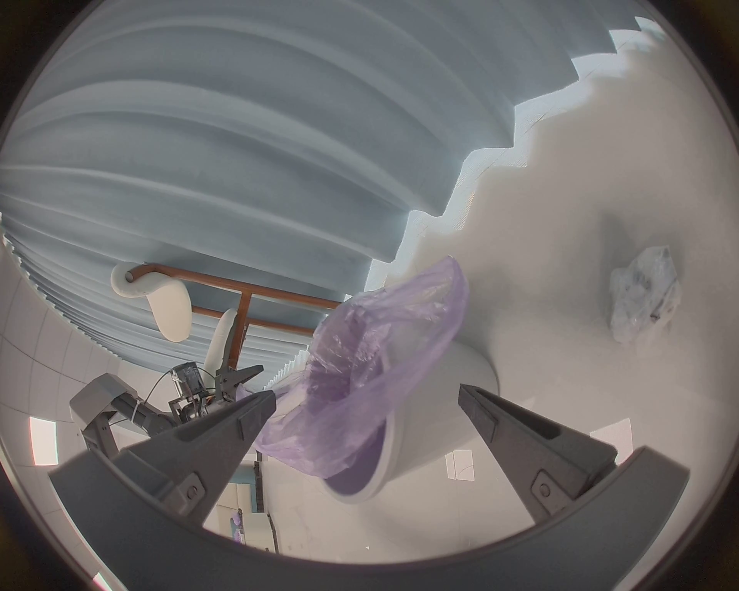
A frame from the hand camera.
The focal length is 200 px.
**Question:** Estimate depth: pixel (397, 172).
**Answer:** 0.363 meters.

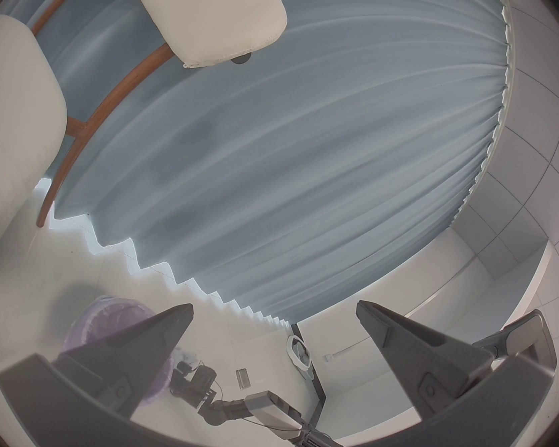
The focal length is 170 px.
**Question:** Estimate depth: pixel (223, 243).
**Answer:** 0.701 meters.

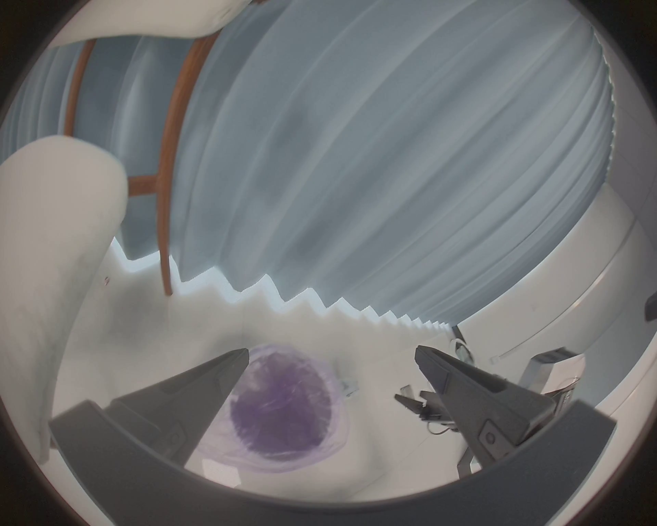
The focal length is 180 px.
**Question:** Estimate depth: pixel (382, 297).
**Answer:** 0.903 meters.

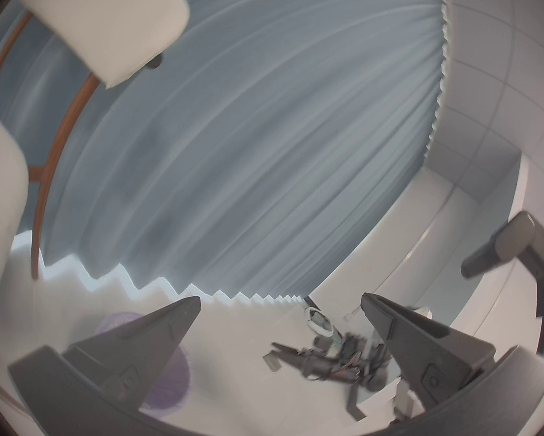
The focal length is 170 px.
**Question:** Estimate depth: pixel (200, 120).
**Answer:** 0.401 meters.

